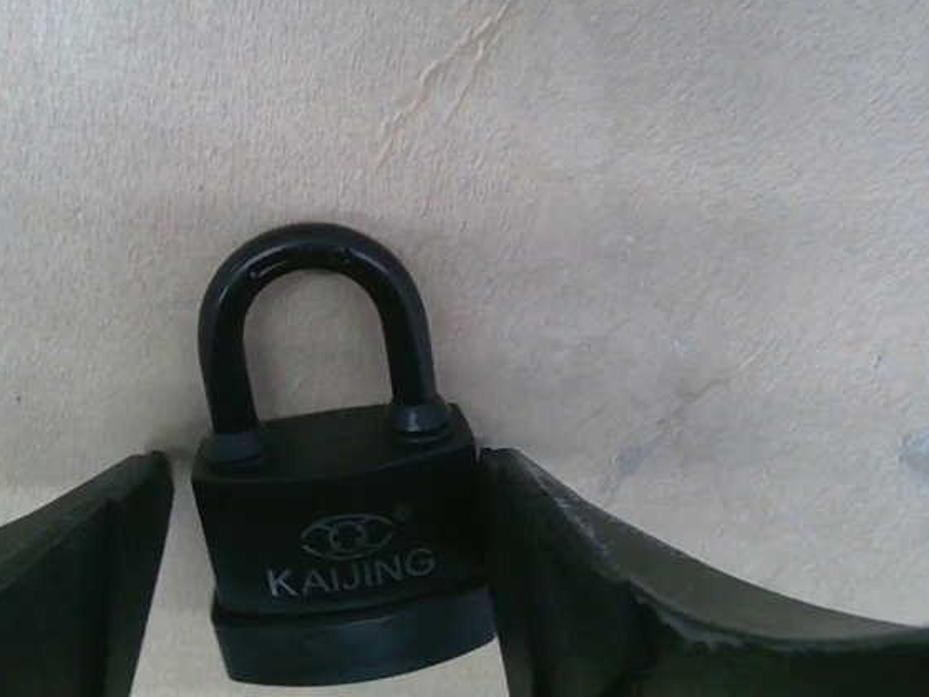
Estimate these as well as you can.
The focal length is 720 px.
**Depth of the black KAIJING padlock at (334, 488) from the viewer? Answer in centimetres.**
approximately 12.7cm

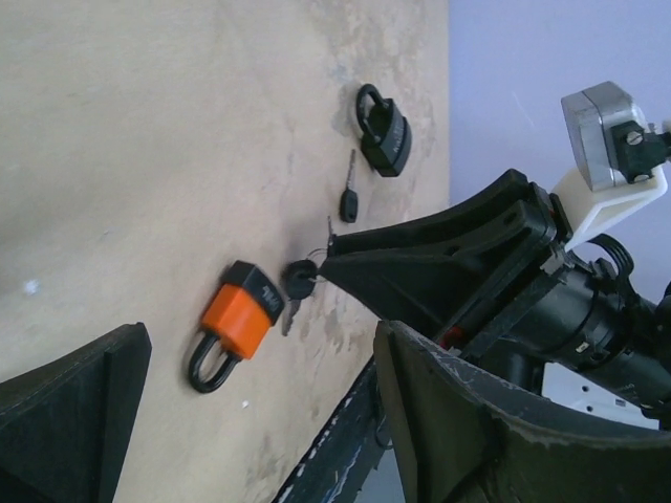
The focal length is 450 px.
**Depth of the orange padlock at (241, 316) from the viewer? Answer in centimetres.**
approximately 24.6cm

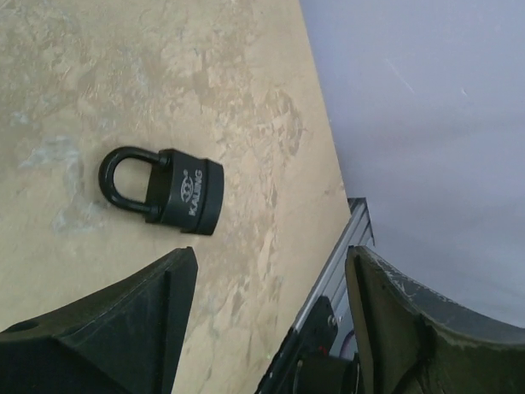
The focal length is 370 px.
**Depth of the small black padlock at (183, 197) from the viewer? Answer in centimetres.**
approximately 24.8cm

